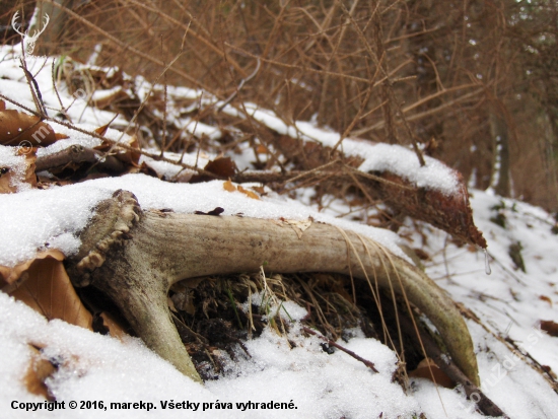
Query: Is it the curled dry leaf at (52, 292) or the deer antler that's closer to the camera?
Result: curled dry leaf
Query: Set the gripper width for the deer antler: how wide is it (millimetres)? Digits only.
Result: 103
Query: how far away is the curled dry leaf at (52, 292) from the deer antler at (235, 249)
Give it in millimetres. Digits only.
Result: 114
